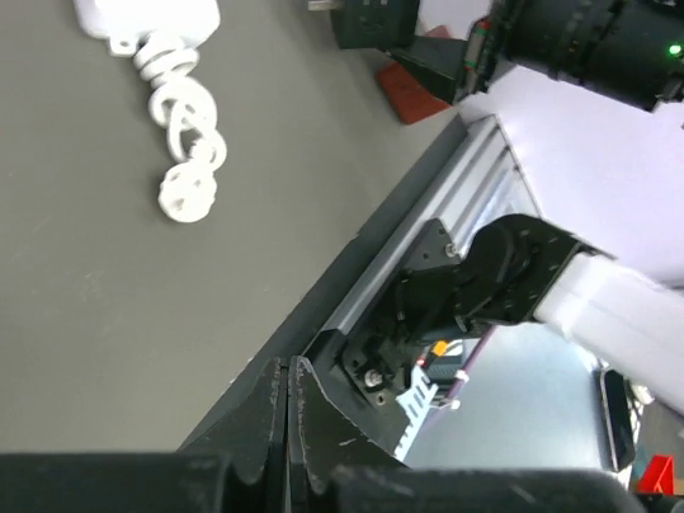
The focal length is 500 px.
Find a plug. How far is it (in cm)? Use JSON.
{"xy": [121, 22], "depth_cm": 27.1}
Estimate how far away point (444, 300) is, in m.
0.383
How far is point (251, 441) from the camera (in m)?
0.085
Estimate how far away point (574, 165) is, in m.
0.593
